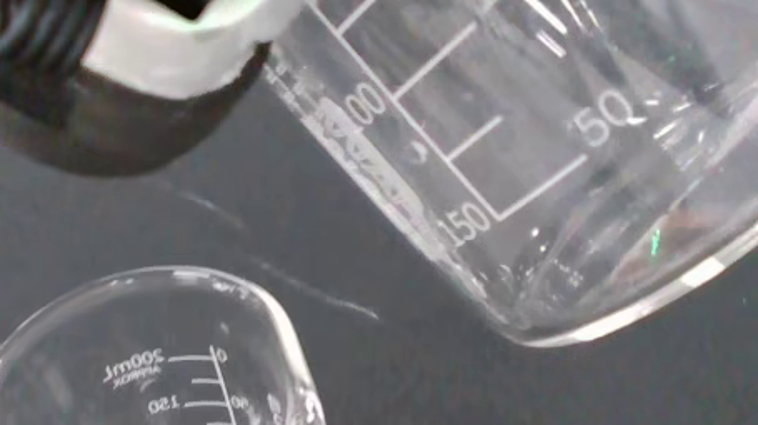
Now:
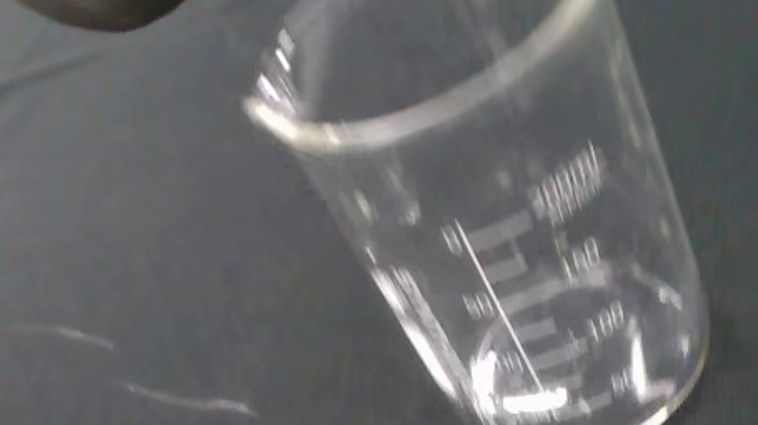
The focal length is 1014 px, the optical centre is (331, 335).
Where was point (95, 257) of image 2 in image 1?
[227, 142]
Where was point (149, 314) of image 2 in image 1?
[282, 209]
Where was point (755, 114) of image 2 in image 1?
out of view
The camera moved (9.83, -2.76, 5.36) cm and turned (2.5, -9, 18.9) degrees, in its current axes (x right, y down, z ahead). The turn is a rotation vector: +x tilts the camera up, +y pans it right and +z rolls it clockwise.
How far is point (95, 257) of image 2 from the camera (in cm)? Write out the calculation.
Match in image 1: (227, 142)
Lens distortion: small
Corrected for the turn = (227, 142) rotated by (-2.5, 9, -18.9) degrees = (335, 206)
Shift in x = 335 - 95 = 240 px
Pixels from centre = 335 - 331 = 4 px
Depth = (focal length × move right - pixels from centre × move ahead) / shift = (1014 × 9.83 - 4 × 5.36) / 240 = (9967.62 - 21.44) / 240 = 9946.18 / 240 = 41.4 cm
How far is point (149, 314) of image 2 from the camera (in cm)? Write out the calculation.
Match in image 1: (282, 209)
Lens distortion: small
Corrected for the turn = (282, 209) rotated by (-2.5, 9, -18.9) degrees = (408, 249)
Shift in x = 408 - 149 = 259 px
Pixels from centre = 408 - 331 = 77 px
Depth = (focal length × move right - pixels from centre × move ahead) / shift = (1014 × 9.83 - 77 × 5.36) / 259 = (9967.62 - 412.72) / 259 = 9554.9 / 259 = 36.9 cm
